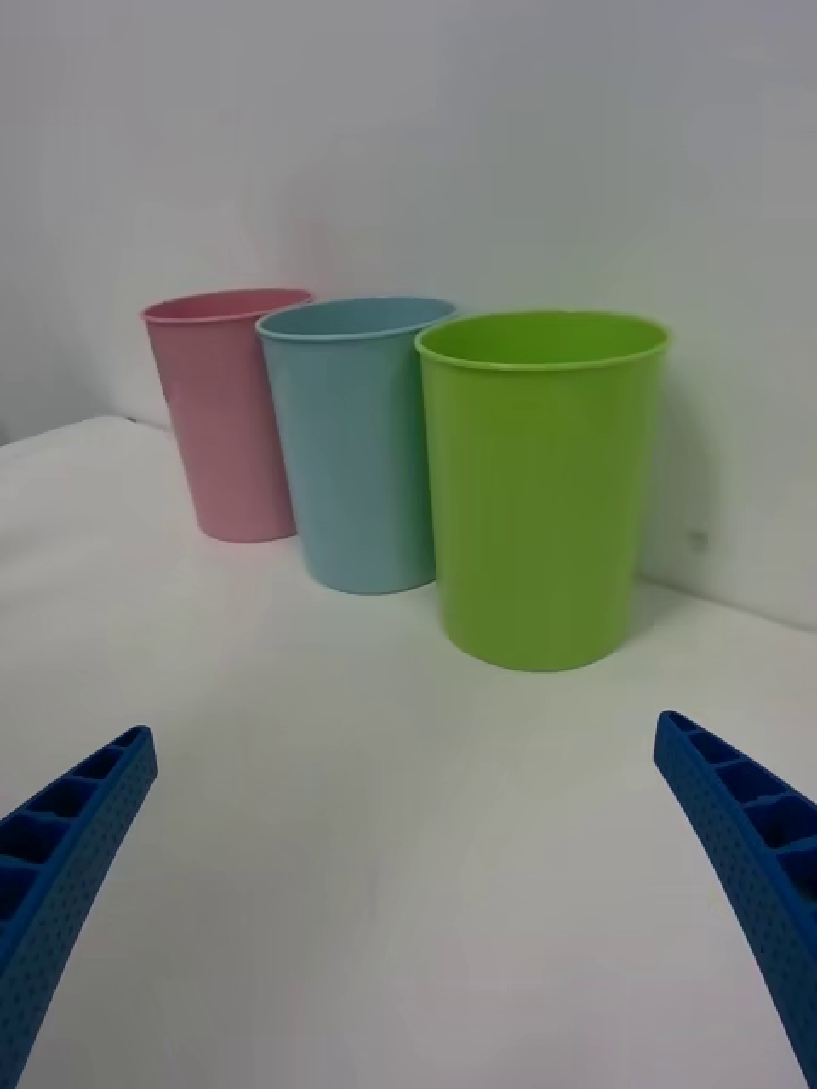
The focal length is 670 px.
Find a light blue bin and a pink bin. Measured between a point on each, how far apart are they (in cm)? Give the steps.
Light blue bin: at (354, 451), depth ≈ 51.7 cm
Pink bin: at (223, 417), depth ≈ 61.2 cm
Gap across the image ≈ 13.5 cm
Depth gap = 61.2 - 51.7 = 9.5 cm
Total distance = sqrt(gap across the image^2 + depth gap^2) = sqrt(13.5^2 + 9.5^2) = 16.5 cm
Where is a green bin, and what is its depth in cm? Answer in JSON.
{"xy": [542, 494], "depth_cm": 41.2}
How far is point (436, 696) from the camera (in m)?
0.467
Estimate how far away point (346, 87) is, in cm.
55.7
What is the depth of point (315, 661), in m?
0.510
